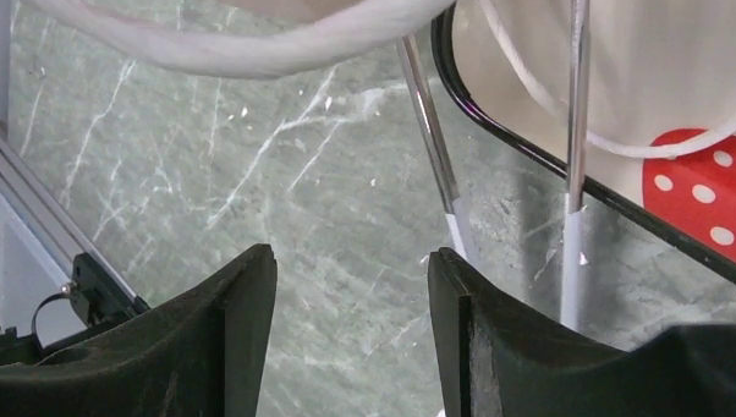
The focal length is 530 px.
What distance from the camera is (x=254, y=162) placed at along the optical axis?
1.071 feet

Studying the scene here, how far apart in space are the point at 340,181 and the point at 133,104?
19.9 centimetres

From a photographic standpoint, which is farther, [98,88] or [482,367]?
[98,88]

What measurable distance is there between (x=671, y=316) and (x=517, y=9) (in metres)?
0.134

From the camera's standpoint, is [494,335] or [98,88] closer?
[494,335]

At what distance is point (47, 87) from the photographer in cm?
46.7

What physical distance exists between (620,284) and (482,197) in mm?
67

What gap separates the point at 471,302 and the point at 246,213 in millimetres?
264

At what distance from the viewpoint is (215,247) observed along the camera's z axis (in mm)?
370

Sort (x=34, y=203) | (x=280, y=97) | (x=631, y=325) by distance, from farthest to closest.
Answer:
(x=34, y=203), (x=280, y=97), (x=631, y=325)

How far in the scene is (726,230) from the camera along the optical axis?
0.179m

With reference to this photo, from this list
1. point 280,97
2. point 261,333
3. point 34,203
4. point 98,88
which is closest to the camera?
point 261,333

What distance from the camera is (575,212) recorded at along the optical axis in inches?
8.33

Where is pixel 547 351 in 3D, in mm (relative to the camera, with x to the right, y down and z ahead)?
(24, 19, 72)

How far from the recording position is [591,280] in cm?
22.0

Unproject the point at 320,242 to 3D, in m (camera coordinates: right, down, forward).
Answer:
(-0.027, 0.020, 0.309)

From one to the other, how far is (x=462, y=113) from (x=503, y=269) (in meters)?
0.074

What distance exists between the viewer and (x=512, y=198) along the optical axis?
0.762 ft

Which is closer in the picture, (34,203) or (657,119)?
(657,119)

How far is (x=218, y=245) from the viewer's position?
368mm

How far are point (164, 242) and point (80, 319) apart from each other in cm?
17.2

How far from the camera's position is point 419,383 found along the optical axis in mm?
289

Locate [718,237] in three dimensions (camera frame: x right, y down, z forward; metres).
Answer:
(0.119, 0.010, 0.179)
